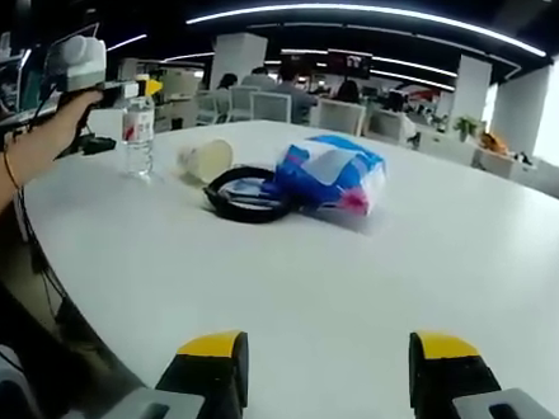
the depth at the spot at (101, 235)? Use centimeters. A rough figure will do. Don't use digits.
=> twenty-six centimetres
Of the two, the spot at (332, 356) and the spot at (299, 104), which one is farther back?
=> the spot at (299, 104)
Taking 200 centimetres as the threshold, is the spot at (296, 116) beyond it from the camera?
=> yep
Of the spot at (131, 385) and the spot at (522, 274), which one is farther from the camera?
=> the spot at (522, 274)
